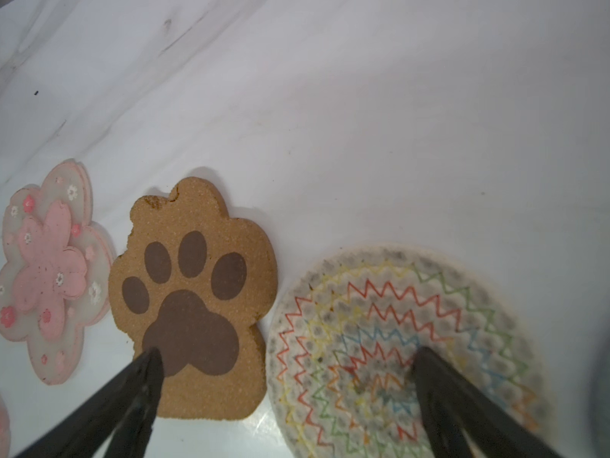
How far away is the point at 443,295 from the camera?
0.101 meters

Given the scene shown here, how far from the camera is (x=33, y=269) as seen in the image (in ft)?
0.641

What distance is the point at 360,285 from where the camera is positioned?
11.1cm

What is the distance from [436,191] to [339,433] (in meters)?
0.103

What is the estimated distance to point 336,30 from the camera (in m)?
0.119

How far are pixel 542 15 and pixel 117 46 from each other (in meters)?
0.237

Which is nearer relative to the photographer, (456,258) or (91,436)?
(91,436)

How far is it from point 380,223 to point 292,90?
0.245 ft

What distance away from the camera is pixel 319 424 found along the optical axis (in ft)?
0.385

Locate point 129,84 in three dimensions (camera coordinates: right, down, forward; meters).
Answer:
(-0.121, -0.094, 0.164)

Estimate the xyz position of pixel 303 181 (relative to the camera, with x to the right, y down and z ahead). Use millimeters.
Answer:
(-1, -22, 124)

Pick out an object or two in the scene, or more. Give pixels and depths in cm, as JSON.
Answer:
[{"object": "cream woven round", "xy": [396, 341], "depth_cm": 10.6}]

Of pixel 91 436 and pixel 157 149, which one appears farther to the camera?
pixel 157 149

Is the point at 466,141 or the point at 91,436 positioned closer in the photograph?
the point at 91,436

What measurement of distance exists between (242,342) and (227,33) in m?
0.158

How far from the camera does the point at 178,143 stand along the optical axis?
0.490ft

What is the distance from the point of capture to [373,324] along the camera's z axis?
4.30 inches

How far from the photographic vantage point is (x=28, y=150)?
0.204 meters
